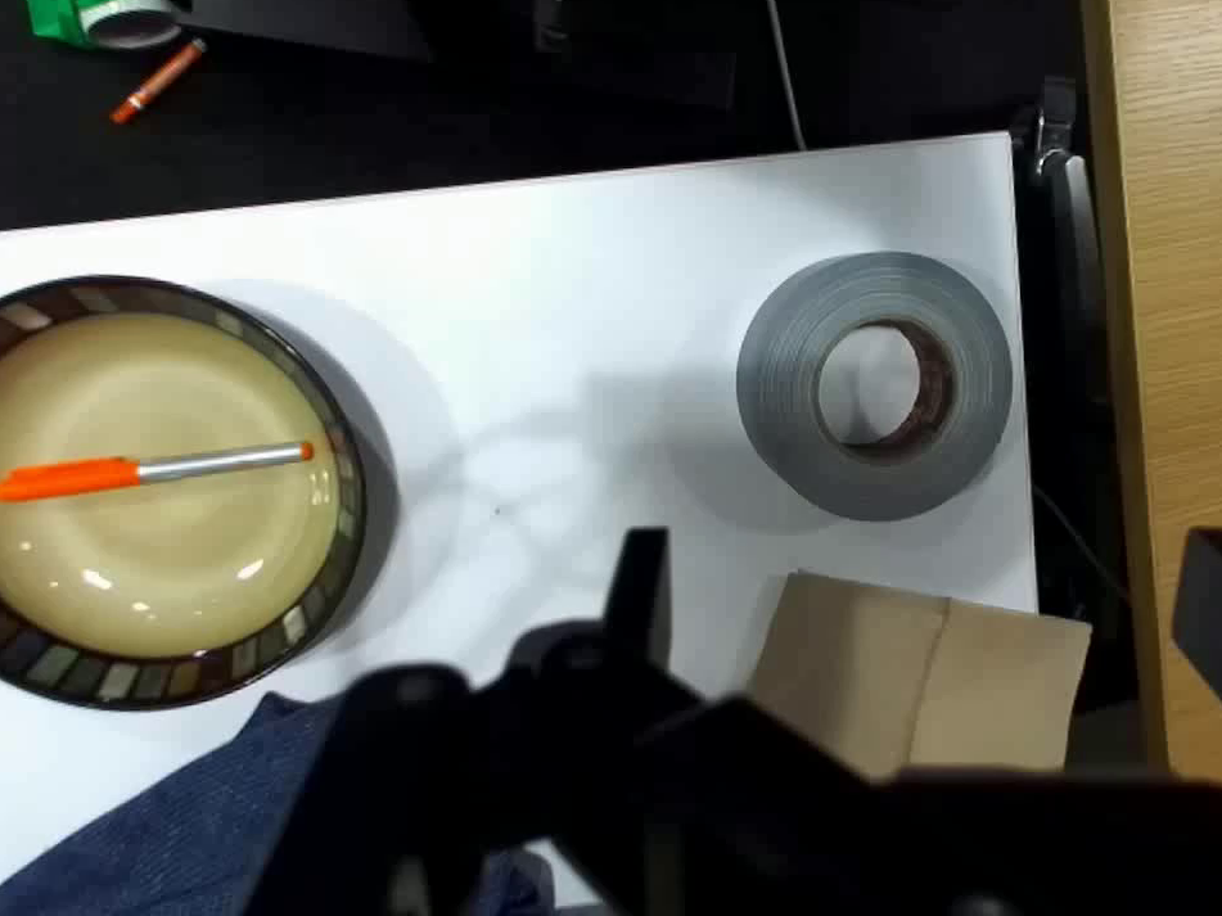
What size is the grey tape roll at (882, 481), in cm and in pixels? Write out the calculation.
True size ≈ 15.9 cm
Edges: (737, 396), (1013, 377)
Size in pixels = √((1013 - 737)² + (396 - 377)²) = 277 px
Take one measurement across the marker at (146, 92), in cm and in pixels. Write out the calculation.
True size ≈ 13.1 cm
Edges: (114, 122), (204, 40)
Size in pixels = √((204 - 114)² + (122 - 40)²) = 122 px
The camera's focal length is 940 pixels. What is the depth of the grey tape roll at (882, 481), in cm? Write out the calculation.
Distance from the camera = focal length · true size / size in pixels = 940 · 15.9 / 277 = 54.0 cm
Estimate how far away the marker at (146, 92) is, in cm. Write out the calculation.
Distance from the camera = focal length · true size / size in pixels = 940 · 13.1 / 122 = 100.9 cm
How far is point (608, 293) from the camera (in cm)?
51.4
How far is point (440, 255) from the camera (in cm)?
48.8
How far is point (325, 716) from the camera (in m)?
0.498
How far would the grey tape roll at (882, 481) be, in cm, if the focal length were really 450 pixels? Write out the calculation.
Distance from the camera = focal length · true size / size in pixels = 450 · 15.9 / 277 = 25.8 cm
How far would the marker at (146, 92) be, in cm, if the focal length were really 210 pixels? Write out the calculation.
Distance from the camera = focal length · true size / size in pixels = 210 · 13.1 / 122 = 22.5 cm
